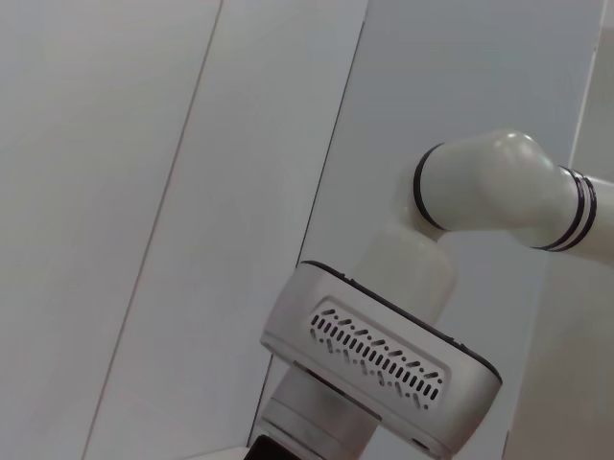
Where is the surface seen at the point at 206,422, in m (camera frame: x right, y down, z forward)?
(-0.123, 0.249, 0.769)

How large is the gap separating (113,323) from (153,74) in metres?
0.237

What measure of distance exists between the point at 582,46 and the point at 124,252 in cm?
76.1

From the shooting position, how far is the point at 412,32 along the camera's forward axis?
95.3cm

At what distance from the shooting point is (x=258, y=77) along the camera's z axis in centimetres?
70.6

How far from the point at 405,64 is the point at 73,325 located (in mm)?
666

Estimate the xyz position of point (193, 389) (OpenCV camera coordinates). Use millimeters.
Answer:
(-131, 192, 718)

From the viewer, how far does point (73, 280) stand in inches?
19.82

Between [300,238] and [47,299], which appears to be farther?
[300,238]

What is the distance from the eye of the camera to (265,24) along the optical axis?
27.42 inches

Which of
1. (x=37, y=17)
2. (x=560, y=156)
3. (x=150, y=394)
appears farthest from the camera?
(x=560, y=156)

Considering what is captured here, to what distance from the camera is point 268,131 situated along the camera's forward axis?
753 mm

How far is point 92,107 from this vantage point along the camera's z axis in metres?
0.485

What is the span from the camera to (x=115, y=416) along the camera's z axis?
590 millimetres

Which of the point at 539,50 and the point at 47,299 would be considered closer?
the point at 47,299

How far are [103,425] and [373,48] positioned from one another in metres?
0.695

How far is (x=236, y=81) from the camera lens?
665mm

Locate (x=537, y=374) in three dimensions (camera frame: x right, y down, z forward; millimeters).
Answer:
(671, 402, 1671)

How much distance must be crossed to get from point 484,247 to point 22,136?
0.669m

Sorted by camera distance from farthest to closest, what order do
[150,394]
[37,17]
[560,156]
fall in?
[560,156]
[150,394]
[37,17]

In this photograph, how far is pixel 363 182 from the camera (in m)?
0.926

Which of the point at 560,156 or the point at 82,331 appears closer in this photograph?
the point at 82,331

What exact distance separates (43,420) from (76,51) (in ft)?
1.014
